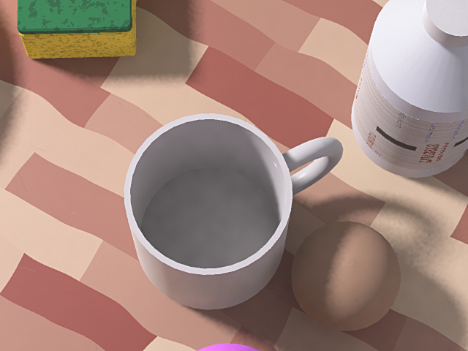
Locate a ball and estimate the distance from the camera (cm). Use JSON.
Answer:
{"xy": [345, 276], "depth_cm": 63.3}

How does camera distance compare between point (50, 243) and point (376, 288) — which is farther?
point (50, 243)

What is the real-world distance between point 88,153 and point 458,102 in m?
0.22

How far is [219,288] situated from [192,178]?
0.286 feet

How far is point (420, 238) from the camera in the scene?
0.70m

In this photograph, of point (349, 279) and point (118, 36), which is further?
point (118, 36)

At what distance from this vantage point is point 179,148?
661 mm

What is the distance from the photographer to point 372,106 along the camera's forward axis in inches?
25.66

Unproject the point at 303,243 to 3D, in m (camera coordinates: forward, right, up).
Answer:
(0.656, 0.036, -0.035)

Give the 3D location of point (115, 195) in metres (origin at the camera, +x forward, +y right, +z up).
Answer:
(0.703, -0.065, -0.011)

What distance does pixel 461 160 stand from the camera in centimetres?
71.1

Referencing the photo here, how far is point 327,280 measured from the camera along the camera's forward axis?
2.084ft

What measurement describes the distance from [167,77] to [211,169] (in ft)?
0.20

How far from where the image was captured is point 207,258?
689 millimetres

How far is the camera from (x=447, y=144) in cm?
65.7

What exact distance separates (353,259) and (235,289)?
0.06 meters

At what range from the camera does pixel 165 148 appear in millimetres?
651
